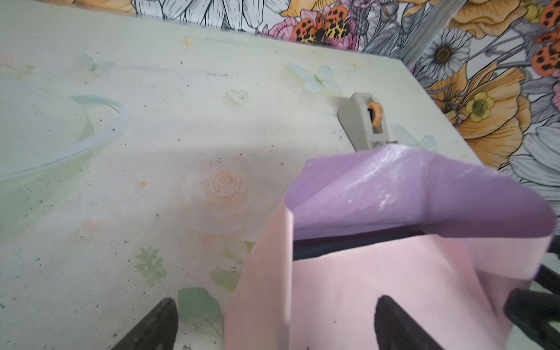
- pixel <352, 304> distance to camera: 121mm
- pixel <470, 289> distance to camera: 143mm
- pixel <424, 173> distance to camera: 127mm
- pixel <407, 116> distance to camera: 532mm
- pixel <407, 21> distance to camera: 643mm
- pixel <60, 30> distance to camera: 334mm
